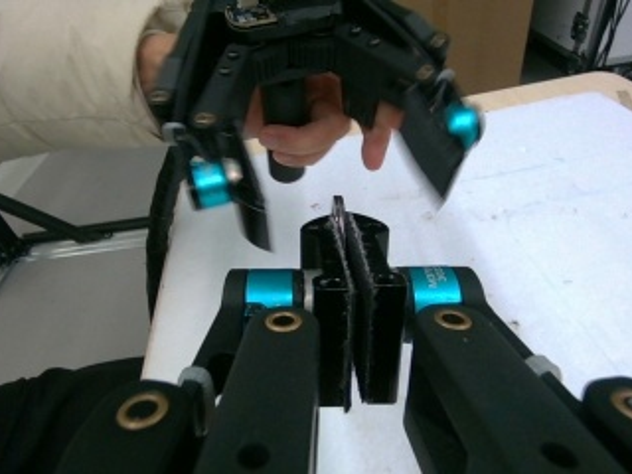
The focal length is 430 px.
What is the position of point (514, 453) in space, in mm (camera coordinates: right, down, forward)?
(22, 24, 48)

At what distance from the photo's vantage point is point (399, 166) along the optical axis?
0.46 meters

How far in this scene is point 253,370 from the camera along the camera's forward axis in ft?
0.20

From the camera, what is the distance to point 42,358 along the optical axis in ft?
3.83

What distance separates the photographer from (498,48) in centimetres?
181.1

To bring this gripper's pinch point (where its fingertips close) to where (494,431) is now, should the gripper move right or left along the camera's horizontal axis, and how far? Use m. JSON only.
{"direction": "right", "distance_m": 0.018}

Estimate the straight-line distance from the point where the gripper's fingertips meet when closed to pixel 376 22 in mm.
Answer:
124

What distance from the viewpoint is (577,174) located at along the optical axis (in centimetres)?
41.0

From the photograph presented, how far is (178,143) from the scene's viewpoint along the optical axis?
155 mm

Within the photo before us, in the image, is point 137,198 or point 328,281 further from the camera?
point 137,198

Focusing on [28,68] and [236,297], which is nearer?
[236,297]

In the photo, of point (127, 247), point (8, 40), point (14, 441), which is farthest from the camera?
point (127, 247)

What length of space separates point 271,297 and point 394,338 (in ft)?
0.08

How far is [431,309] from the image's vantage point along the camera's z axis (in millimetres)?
75

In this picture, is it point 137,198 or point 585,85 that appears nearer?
point 585,85

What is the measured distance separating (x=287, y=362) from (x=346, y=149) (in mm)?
462

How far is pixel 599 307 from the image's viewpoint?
0.974 ft

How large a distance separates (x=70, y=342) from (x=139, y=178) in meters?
0.89

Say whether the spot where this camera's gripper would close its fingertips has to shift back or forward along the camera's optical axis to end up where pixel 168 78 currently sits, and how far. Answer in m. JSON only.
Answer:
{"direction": "forward", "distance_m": 0.051}

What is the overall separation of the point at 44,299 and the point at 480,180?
141.9 centimetres

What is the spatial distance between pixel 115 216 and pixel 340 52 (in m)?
1.69

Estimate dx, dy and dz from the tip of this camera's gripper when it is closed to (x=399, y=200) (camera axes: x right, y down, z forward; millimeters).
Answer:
(76, -41, 304)

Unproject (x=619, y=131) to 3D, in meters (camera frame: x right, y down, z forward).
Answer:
(0.312, -0.109, 0.455)

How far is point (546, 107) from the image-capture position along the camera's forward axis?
0.52m

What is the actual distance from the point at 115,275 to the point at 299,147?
1343mm

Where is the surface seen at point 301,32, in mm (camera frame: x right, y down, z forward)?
(-7, -88, 183)

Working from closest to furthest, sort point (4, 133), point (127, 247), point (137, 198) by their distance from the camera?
point (4, 133)
point (127, 247)
point (137, 198)
